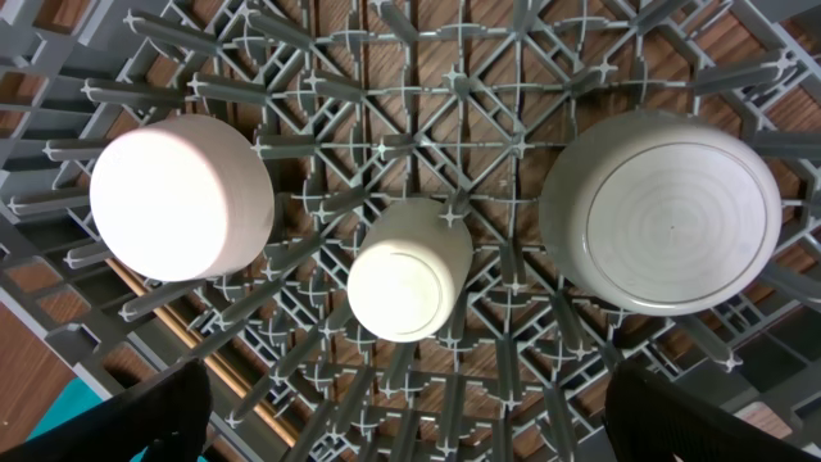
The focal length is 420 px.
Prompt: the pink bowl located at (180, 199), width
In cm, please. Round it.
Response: 11cm.

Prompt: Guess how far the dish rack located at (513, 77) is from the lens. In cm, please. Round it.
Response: 28cm.

